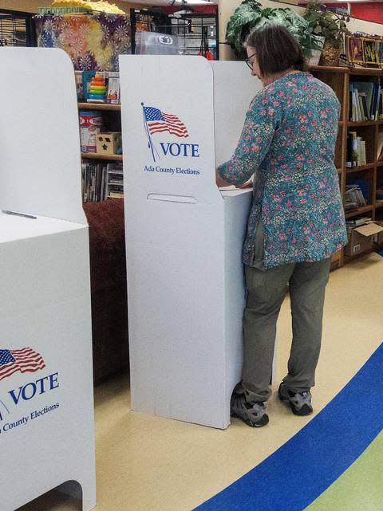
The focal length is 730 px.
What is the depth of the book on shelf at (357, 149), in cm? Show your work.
Endpoints: (355, 131), (355, 166)
Actual span ≈ 29.7 cm
Span in the image = 166 - 131 = 35 px
Depth = focal length * actual span / span in the image = 730 * 29.7 / 35 = 619.5 cm
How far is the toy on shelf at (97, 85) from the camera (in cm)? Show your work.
Endpoints: (97, 72), (96, 101)
Actual span ≈ 22.4 cm
Span in the image = sqrt((97 - 96)^2 + (101 - 72)^2) = 29 px
Depth = focal length * actual span / span in the image = 730 * 22.4 / 29 = 563.9 cm
